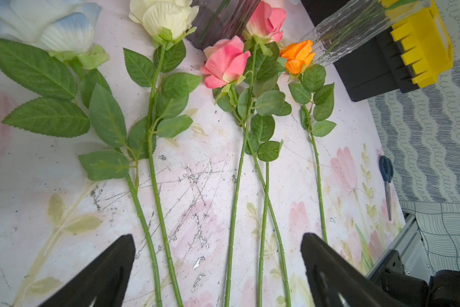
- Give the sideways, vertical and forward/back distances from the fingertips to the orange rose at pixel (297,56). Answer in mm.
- Right by 155 millimetres, then up by 71 millimetres, then forward by 322 millimetres
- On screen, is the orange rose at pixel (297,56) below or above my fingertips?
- Above
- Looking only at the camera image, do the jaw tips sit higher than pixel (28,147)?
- No
